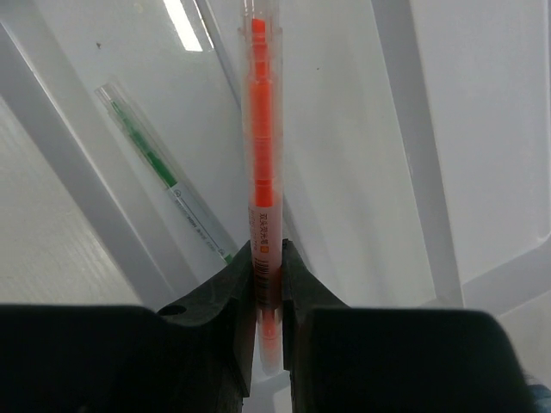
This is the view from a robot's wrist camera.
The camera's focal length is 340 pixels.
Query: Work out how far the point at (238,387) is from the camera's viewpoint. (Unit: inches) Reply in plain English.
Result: In this image, the depth of the point at (238,387) is roughly 3.5 inches.
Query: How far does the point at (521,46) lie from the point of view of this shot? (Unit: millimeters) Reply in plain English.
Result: The point at (521,46) sits 190 millimeters from the camera.
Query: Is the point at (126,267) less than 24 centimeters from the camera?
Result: yes
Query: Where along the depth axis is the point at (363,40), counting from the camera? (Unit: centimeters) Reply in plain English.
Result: The z-distance from the camera to the point at (363,40) is 16.8 centimeters.
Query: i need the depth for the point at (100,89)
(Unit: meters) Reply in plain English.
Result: The distance between the lens and the point at (100,89) is 0.149 meters.
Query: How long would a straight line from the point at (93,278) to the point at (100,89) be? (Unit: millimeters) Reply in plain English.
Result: The 3D distance between the point at (93,278) and the point at (100,89) comes to 98 millimeters.
